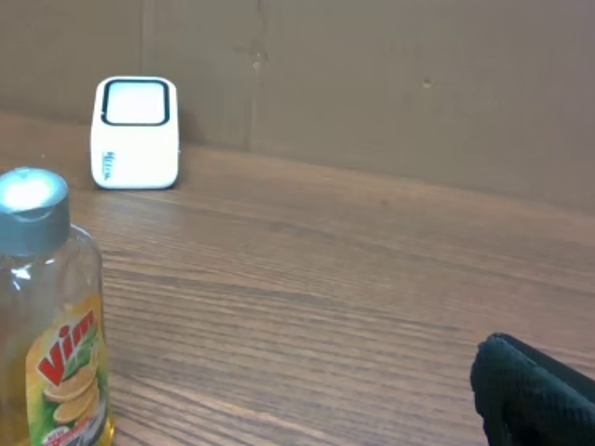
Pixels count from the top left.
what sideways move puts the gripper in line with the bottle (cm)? left 7.9 cm
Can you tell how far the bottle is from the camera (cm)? 21.3 cm
